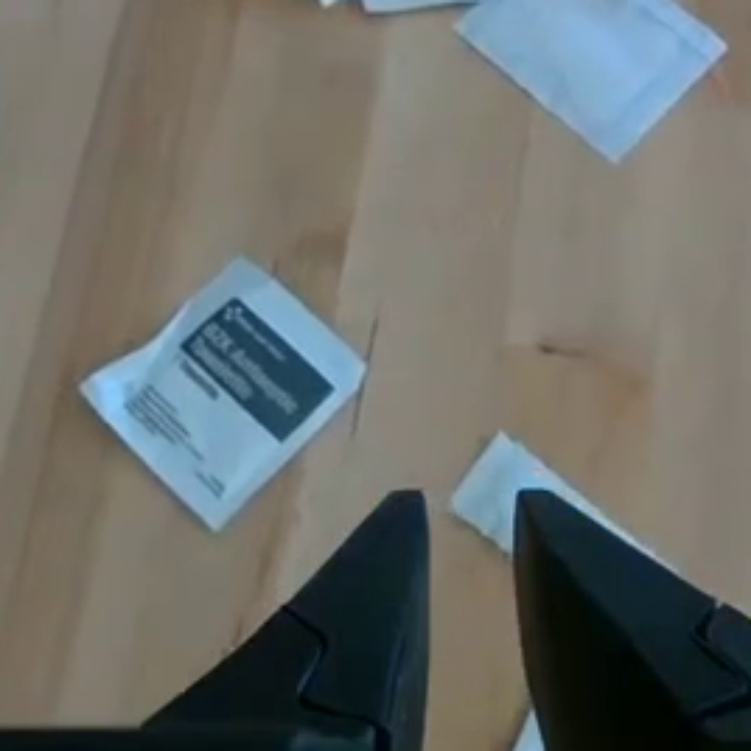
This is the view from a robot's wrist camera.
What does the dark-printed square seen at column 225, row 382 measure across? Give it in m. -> ~0.056 m
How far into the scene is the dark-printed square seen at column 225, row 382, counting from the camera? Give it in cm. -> ~23.2 cm
